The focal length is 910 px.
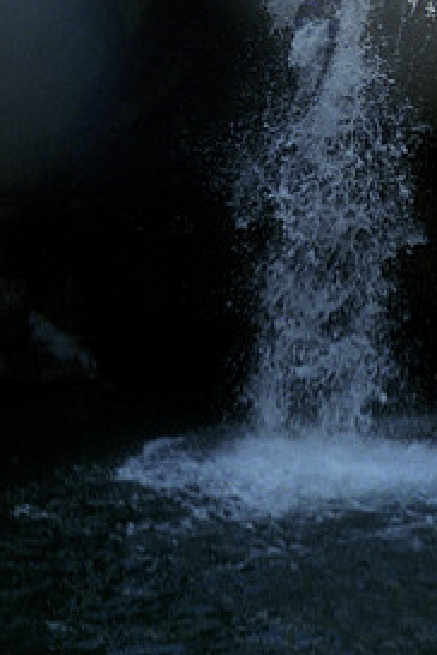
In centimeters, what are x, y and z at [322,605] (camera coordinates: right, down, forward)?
(61, 165, 543)

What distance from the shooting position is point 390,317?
10.5 metres

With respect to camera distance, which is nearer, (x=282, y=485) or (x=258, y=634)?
(x=258, y=634)

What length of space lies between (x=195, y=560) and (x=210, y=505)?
1.09 metres

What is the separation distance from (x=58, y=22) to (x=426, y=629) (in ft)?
29.1

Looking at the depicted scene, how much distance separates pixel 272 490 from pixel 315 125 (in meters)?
5.33

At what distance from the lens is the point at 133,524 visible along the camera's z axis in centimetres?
673

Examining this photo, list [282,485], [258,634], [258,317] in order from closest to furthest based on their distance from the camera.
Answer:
[258,634], [282,485], [258,317]

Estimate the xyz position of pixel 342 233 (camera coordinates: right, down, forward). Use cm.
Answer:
(142, -108, 1066)

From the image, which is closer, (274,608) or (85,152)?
(274,608)

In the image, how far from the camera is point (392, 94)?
10.9m

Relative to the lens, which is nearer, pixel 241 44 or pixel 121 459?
pixel 121 459

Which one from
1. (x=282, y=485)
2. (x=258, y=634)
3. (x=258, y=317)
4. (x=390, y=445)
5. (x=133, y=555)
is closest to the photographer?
(x=258, y=634)

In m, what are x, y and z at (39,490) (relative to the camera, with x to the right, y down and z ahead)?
(-1.48, 1.35, 7.46)

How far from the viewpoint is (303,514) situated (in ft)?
23.0

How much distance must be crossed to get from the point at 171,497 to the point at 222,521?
2.21 feet

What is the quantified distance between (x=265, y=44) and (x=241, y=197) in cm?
239

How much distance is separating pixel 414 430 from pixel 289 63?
5.11 meters

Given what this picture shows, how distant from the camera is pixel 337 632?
512cm

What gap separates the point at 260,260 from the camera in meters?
11.0

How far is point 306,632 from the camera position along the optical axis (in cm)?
512

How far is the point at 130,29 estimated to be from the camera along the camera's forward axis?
463 inches

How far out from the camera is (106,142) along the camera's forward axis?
1168 centimetres
